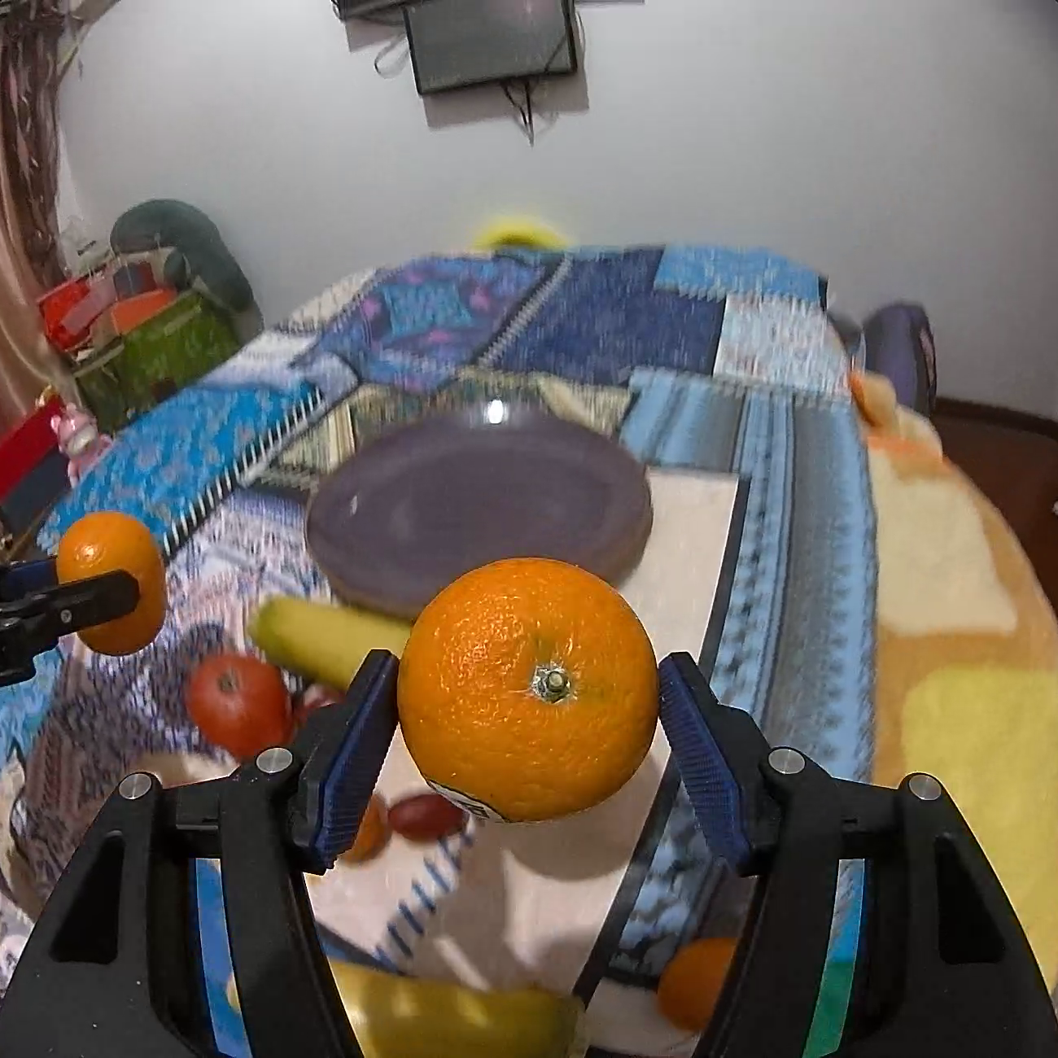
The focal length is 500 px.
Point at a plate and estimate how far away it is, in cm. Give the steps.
Location: (476, 513)
Opposite edges: (306, 535), (645, 475)
Size in pixels = √((645 - 306)² + (535 - 475)²) = 344 px
Actual size ≈ 19.5 cm
Depth = focal length · actual size / size in pixels = 500 · 19.5 / 344 = 28.3 cm
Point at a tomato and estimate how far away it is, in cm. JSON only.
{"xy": [240, 705], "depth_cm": 17.6}
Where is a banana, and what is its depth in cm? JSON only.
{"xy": [330, 644], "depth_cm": 20.2}
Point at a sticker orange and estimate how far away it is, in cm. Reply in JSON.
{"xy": [114, 570], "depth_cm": 15.3}
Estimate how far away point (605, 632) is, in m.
0.106
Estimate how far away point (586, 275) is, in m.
0.539
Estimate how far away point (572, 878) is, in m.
0.152
